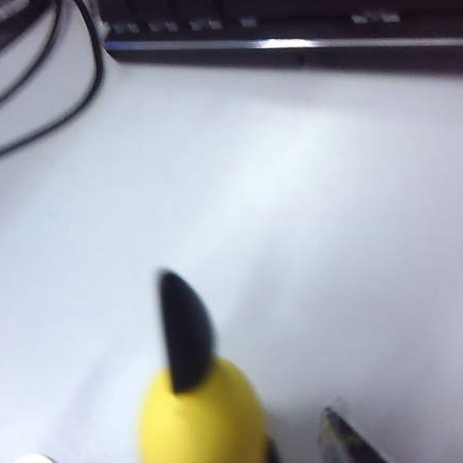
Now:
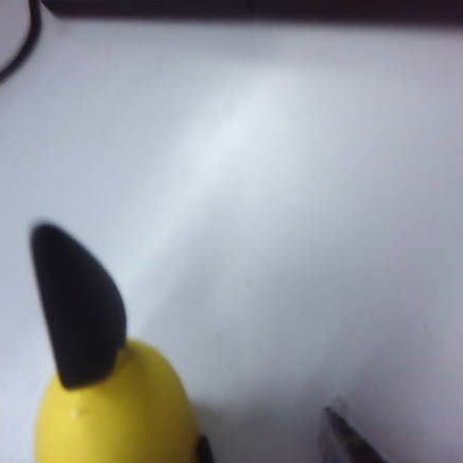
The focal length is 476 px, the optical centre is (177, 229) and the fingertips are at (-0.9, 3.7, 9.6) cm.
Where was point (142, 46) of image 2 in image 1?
[199, 91]
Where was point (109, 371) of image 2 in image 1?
[204, 381]
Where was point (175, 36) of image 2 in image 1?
[229, 82]
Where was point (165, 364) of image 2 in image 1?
[242, 377]
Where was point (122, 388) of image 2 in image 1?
[212, 395]
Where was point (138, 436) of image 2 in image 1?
[226, 434]
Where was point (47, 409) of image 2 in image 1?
[149, 412]
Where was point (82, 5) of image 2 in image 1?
[144, 54]
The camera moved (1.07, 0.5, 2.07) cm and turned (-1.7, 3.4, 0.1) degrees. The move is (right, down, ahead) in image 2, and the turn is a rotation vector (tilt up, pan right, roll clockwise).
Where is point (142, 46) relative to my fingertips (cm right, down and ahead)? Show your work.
Same point in image 1: (199, 91)
Lens distortion: small
Without the rotation = (199, 91) rotated by (1.7, -3.4, -0.1) degrees = (171, 76)
Shift in y = 76 - 46 = 30 px
Pixels from centre = 76 - 229 = -153 px
Depth = (focal length * move down - pixels from centre * move ahead) / shift = (476 * 0.5 - (-153) * 2.07) / 30 = (238 - (-316.71)) / 30 = 554.71 / 30 = 18.5 cm
Right of the camera = (x - centre x) * depth / focal length = (142 - 177) * 18.5 / 476 = -1.4 cm
Down from the camera = (y - centre y) * depth / focal length = (46 - 229) * 18.5 / 476 = -7.1 cm
Offset = (right, down, depth) - fingertips = (-1.4, -7.1, 18.5) - (-0.9, 3.7, 9.6) = (-0.5, -10.8, 8.9) cm
Would the fingertips close on that exact spot? no
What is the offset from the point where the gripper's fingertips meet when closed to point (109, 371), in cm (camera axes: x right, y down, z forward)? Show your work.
Same point in image 1: (204, 381)
Lens distortion: small
Without the rotation = (204, 381) rotated by (1.7, -3.4, -0.1) degrees = (176, 365)
Shift in x = 176 - 109 = 67 px
Pixels from centre = 176 - 177 = -1 px
Depth = (focal length * move right - pixels from centre * move ahead) / shift = (476 * 1.07 - (-1) * 2.07) / 67 = (509.32 - (-2.07)) / 67 = 511.39 / 67 = 7.6 cm
Right of the camera = (x - centre x) * depth / focal length = (109 - 177) * 7.6 / 476 = -1.1 cm
Down from the camera = (y - centre y) * depth / focal length = (371 - 229) * 7.6 / 476 = 2.3 cm
Offset = (right, down, depth) - fingertips = (-1.1, 2.3, 7.6) - (-0.9, 3.7, 9.6) = (-0.2, -1.4, -2.0) cm
Would the fingertips close on that exact spot? no
